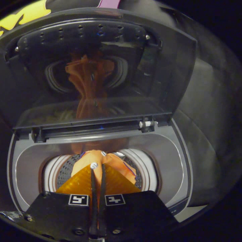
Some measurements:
How far are the drum at (x=147, y=174) and the top-loading washing machine at (x=177, y=157) from each other? Measure in centimetres.
7.7 cm.

What is the Euclidean distance between the spot at pixel (x=68, y=156) and the spot at pixel (x=72, y=128)? Measure in centimetres.
7.2 cm.

Estimate how far from the lens the top-loading washing machine at (x=177, y=157) is. Measure in centimetres.
18.1 cm.

which is nearer, the spot at pixel (x=14, y=111) or the drum at (x=147, y=174)
The spot at pixel (x=14, y=111).

is the spot at pixel (x=134, y=53) nearer to camera compared to the spot at pixel (x=64, y=116)
(yes/no)
Yes.

Tell me how far it is between the spot at pixel (x=114, y=107) and the spot at pixel (x=134, y=53). Measure in centimetres.
10.7 cm.

